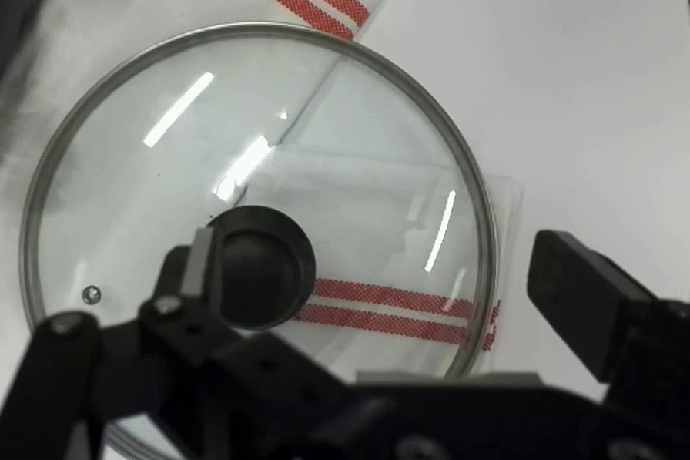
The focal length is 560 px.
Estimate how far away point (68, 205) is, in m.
0.308
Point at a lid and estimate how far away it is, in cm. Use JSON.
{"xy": [257, 132], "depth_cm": 30.5}
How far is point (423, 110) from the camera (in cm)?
30.4
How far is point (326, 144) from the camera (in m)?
0.307
